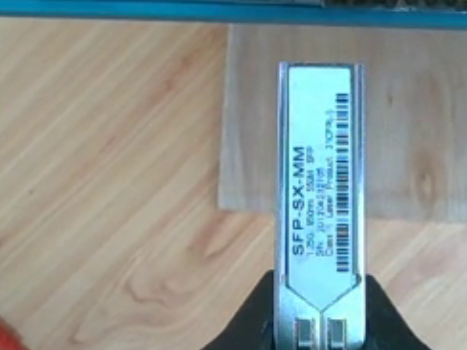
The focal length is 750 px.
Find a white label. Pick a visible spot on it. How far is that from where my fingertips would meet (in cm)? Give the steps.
Where the fingertips would meet: pixel (319, 292), depth: about 14.9 cm
White label: pixel (322, 278), depth: about 10.6 cm
Ahead = object depth - fingertip depth = 10.6 - 14.9 = -4.3 cm
Right of the fingertips: about 0.1 cm
Down from the fingertips: about -0.8 cm
Total distance = sqrt(ahead^2 + right^2 + down^2) = sqrt((-4.3)^2 + 0.1^2 + (-0.8)^2) = 4.4 cm
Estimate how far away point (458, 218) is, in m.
0.414
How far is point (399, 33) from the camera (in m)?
0.417
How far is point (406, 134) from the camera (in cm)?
41.4
